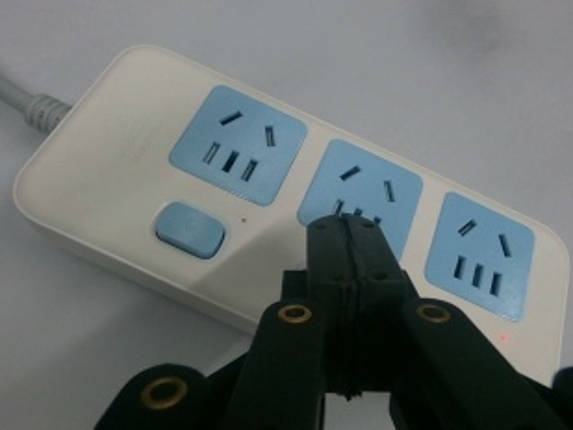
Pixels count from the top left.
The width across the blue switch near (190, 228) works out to 1.2 centimeters.
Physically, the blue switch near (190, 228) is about 1.9 centimeters in length.
